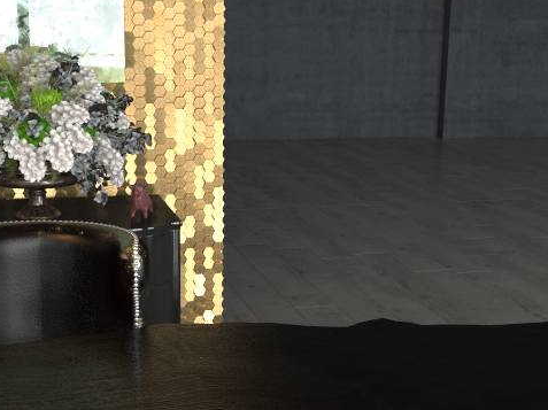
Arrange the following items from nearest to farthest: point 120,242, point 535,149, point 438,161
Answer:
1. point 120,242
2. point 438,161
3. point 535,149

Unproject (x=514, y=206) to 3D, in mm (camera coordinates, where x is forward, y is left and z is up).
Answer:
(8296, -1955, -12)

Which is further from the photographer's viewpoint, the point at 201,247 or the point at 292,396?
the point at 201,247

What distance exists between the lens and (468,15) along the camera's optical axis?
12053mm

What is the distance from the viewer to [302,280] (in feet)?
19.6

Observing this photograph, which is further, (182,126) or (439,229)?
(439,229)

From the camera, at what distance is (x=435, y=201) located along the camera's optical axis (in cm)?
843

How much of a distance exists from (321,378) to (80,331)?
69cm

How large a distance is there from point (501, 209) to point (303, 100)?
4211 mm

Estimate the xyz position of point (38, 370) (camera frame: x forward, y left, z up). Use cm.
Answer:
(191, 45, -31)

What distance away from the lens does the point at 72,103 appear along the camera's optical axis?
3.85 m

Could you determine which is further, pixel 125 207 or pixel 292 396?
pixel 125 207

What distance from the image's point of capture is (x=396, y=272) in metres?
6.19

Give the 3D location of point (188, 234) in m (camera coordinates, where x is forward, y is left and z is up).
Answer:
(4.77, 0.40, -0.14)

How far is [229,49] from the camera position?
11541 mm

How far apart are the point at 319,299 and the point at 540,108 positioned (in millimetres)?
7751

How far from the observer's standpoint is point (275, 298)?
5613 mm

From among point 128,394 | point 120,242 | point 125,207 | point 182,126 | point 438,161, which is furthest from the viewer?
point 438,161

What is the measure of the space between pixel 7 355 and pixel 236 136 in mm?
9826

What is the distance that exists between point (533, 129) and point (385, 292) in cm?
741

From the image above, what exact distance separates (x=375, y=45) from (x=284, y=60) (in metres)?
1.11

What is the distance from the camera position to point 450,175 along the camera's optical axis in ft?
31.9

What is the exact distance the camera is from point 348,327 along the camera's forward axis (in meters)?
2.20
